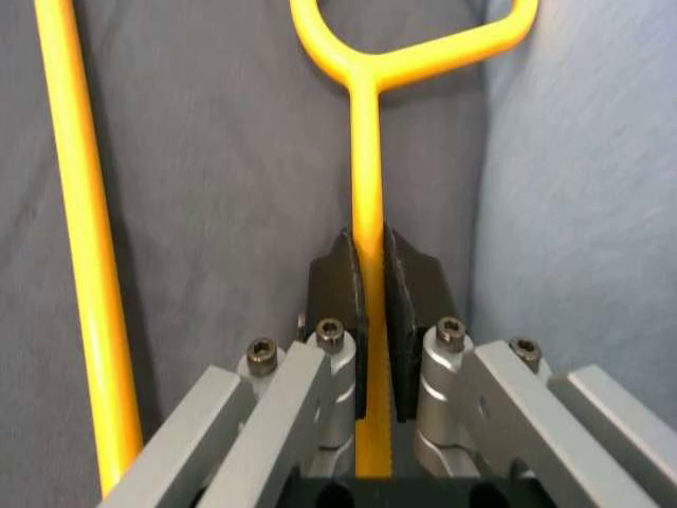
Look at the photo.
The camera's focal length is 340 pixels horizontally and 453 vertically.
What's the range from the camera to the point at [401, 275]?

In camera coordinates, the point at [401, 275] has a depth of 105mm.

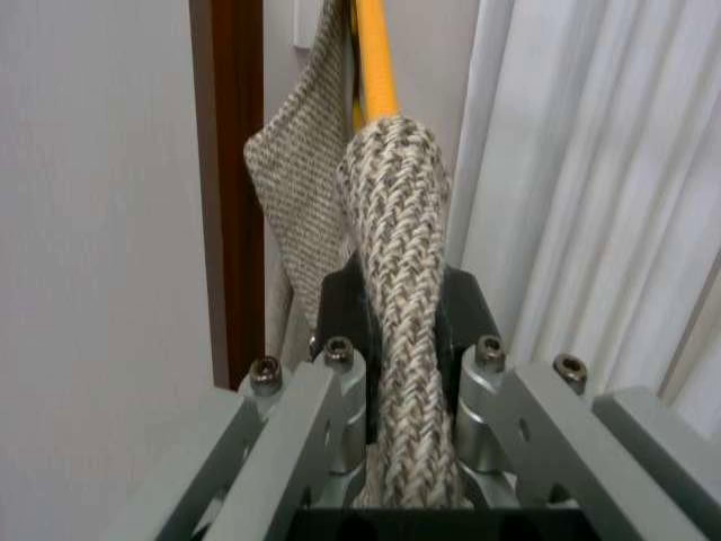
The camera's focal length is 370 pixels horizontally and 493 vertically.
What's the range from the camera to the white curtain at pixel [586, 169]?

In camera coordinates, the white curtain at pixel [586, 169] has a depth of 405mm.

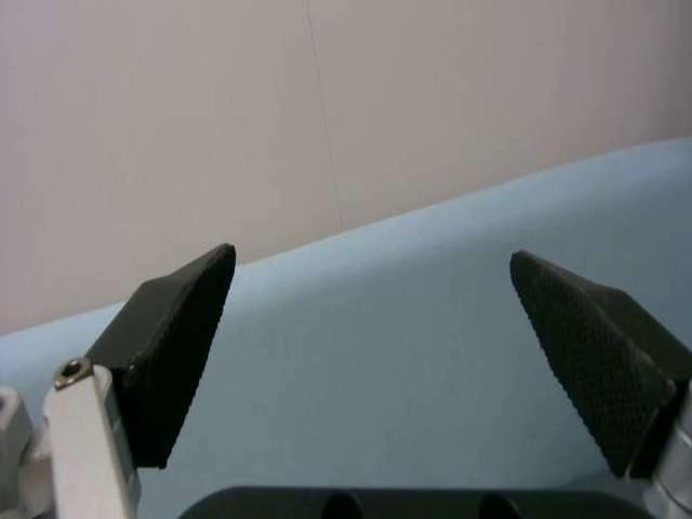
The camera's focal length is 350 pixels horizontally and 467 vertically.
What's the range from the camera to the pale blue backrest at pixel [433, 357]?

In camera coordinates, the pale blue backrest at pixel [433, 357] has a depth of 526mm.

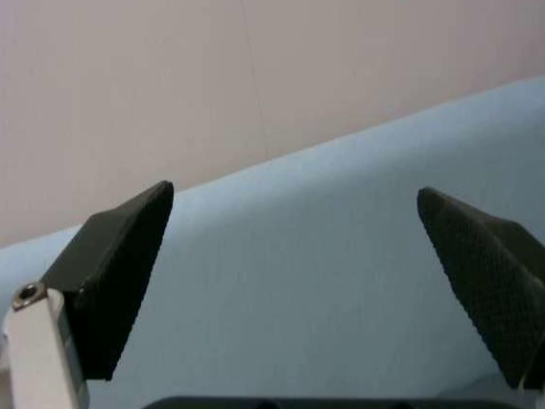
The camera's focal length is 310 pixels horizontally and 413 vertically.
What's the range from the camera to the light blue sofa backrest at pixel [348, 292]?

In camera coordinates, the light blue sofa backrest at pixel [348, 292] has a depth of 532mm.

